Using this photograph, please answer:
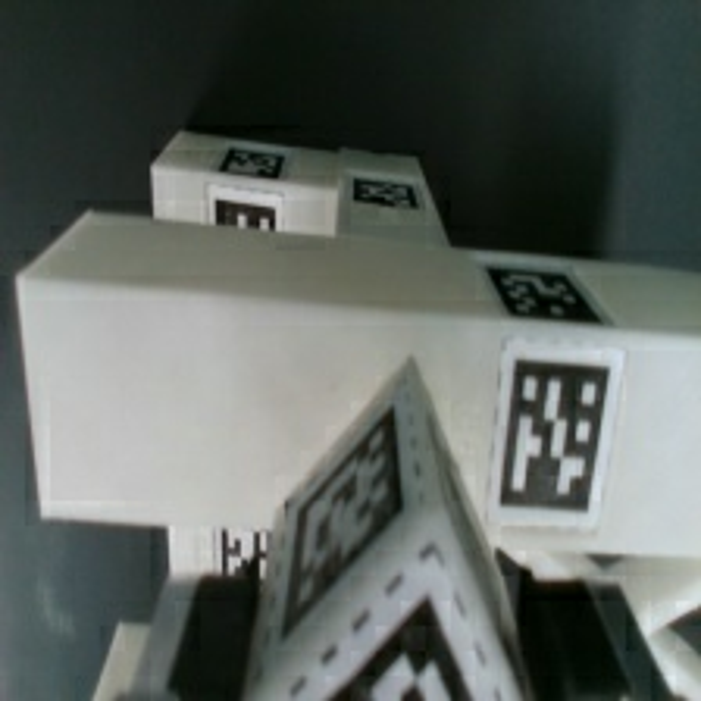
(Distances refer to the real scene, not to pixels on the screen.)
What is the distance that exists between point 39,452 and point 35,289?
0.021 m

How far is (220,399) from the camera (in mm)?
104

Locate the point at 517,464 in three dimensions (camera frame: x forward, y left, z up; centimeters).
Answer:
(11.1, -3.6, -1.5)

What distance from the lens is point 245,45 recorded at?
184 mm

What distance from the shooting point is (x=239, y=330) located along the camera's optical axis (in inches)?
4.01

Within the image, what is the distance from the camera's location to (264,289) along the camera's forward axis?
0.342 ft

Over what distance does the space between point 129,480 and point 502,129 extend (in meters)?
0.148

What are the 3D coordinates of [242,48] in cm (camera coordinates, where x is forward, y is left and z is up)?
(18.4, 4.2, 6.2)

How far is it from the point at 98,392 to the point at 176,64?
10.5 cm

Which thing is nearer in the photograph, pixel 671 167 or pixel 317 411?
pixel 317 411

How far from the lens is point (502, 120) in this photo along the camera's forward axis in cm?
19.0

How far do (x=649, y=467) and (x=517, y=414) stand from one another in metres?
0.031

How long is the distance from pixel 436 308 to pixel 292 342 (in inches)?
1.21

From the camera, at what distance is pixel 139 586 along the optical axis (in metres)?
0.235

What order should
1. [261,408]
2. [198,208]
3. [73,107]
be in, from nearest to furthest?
[261,408] < [198,208] < [73,107]

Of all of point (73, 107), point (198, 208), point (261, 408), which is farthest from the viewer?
point (73, 107)

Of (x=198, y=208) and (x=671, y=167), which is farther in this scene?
(x=671, y=167)

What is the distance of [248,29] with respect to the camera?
0.182 m

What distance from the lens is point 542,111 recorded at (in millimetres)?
189

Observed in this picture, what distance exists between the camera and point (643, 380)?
10.7cm

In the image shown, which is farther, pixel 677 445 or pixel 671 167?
pixel 671 167

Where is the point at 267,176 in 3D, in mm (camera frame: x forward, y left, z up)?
(169, 30, 33)

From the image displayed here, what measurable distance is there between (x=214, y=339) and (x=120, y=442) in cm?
2.5
